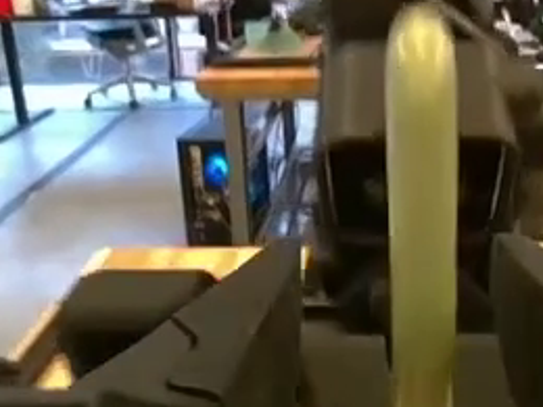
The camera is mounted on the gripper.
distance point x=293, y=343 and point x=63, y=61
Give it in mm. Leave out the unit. 5090
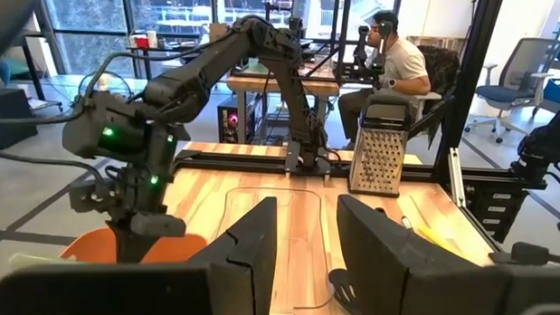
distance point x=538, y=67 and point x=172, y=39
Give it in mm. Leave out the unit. 4745
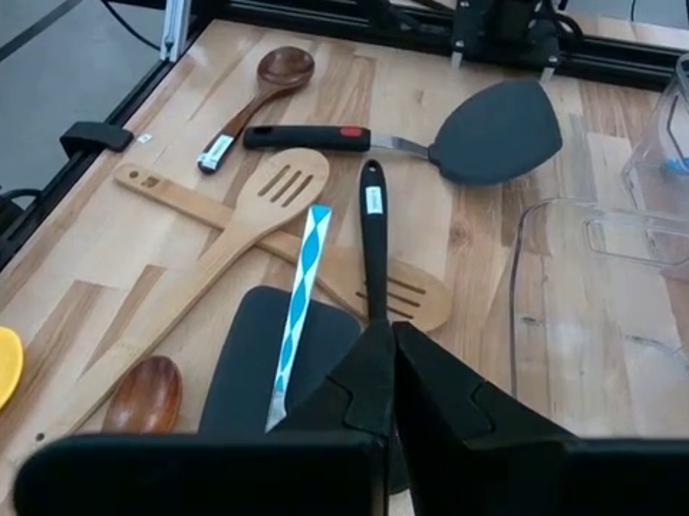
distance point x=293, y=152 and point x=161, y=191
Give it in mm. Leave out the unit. 116
